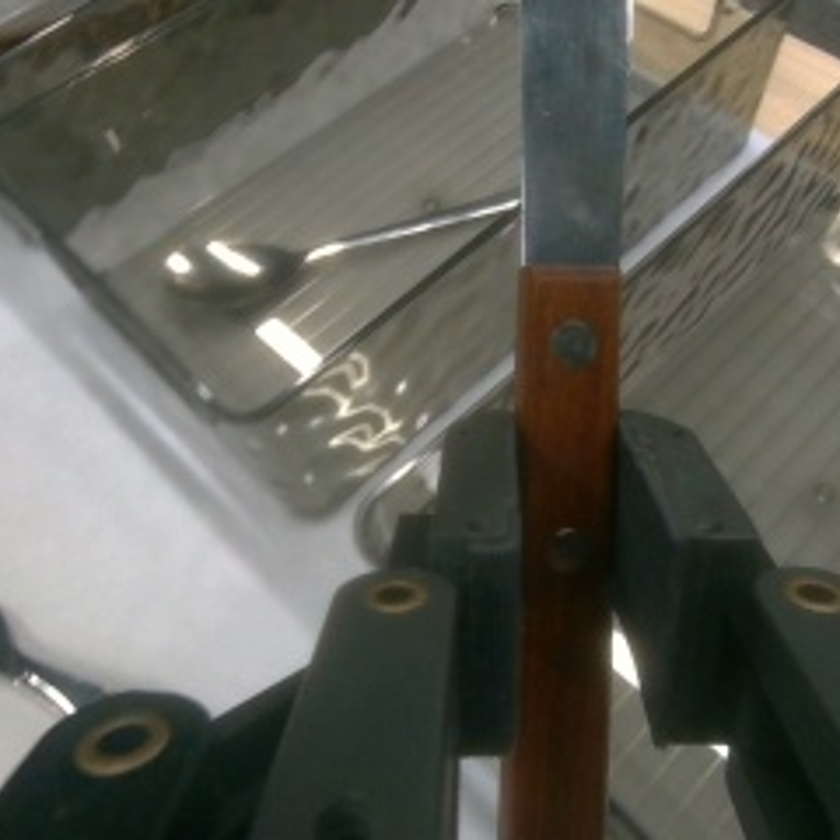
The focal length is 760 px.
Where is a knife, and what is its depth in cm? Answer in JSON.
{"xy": [561, 484], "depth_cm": 8.8}
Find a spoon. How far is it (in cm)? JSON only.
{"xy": [222, 271], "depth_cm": 28.7}
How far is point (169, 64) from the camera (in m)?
0.282
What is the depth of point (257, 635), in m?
0.241
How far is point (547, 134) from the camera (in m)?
0.088
